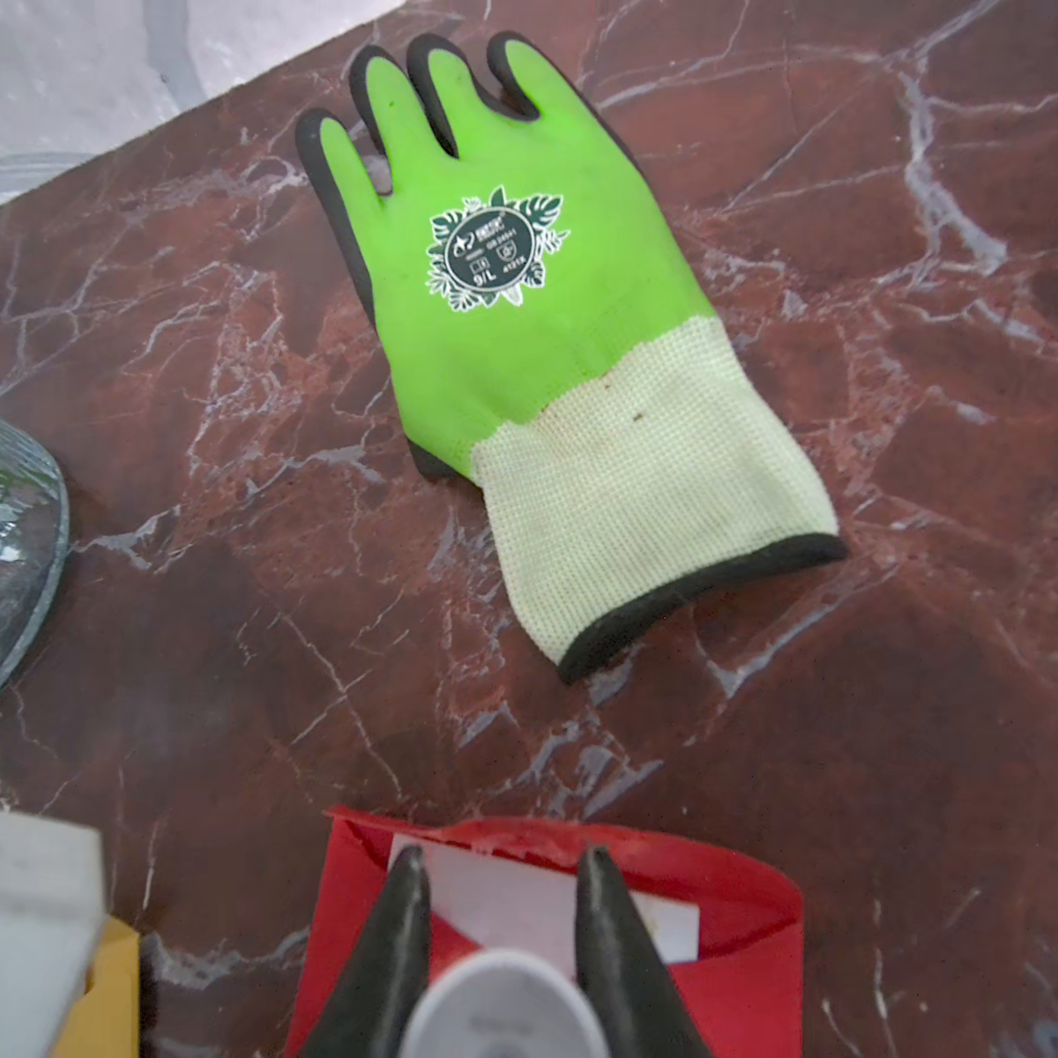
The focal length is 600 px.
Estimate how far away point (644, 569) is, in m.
0.143
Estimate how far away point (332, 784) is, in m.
0.161
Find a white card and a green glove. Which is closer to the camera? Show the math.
White card: pixel (510, 901), depth ≈ 13.7 cm
Green glove: pixel (574, 387), depth ≈ 17.1 cm
Comparison: 13.7 < 17.1
Closer to the camera: white card
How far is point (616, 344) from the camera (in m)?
0.170
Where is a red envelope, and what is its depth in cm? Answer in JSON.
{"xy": [739, 986], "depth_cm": 12.3}
